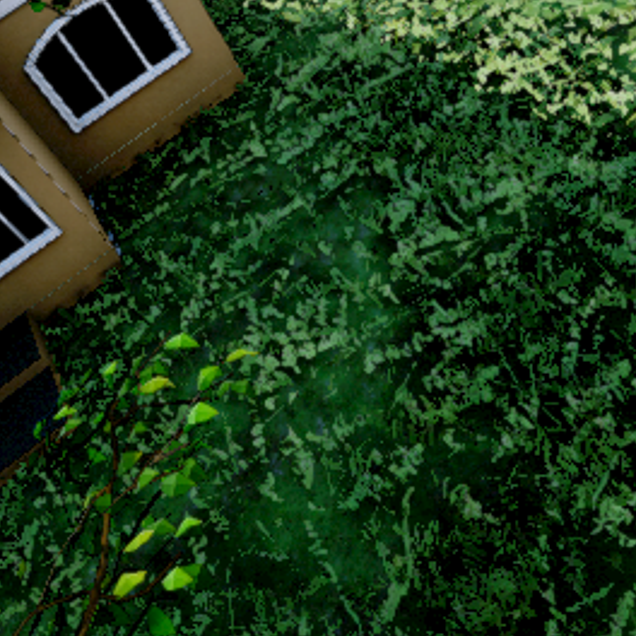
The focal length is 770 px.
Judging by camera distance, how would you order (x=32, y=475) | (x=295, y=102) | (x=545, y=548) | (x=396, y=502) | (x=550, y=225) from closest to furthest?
(x=545, y=548), (x=396, y=502), (x=550, y=225), (x=32, y=475), (x=295, y=102)

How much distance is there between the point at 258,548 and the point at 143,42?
7.40 meters

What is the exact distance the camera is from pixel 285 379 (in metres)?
8.82

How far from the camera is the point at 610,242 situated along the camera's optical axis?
327 inches

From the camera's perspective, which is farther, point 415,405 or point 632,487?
point 415,405

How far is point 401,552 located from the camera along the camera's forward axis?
757 cm

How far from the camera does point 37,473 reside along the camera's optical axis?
9284 millimetres

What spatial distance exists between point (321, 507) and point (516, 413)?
2.01 metres

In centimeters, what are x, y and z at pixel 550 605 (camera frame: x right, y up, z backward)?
(185, -221, -689)

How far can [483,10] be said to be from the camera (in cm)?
1116

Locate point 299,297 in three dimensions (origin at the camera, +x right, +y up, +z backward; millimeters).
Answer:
(-221, 296, -9364)

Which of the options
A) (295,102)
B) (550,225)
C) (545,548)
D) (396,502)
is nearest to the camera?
(545,548)

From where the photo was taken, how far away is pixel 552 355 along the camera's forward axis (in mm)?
7503

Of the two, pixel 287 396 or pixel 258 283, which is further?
pixel 258 283

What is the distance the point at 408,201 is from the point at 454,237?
841 millimetres

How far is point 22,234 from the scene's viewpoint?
32.5 ft

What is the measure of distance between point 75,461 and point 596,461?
18.5 feet

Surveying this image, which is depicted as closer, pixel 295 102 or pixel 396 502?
pixel 396 502

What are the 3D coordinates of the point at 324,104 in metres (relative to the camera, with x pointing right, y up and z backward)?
(0.09, 3.25, -11.34)

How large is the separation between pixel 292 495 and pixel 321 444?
0.57 metres

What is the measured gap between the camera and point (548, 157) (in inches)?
350

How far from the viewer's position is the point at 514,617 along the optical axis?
255 inches

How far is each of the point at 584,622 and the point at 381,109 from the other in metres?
6.72
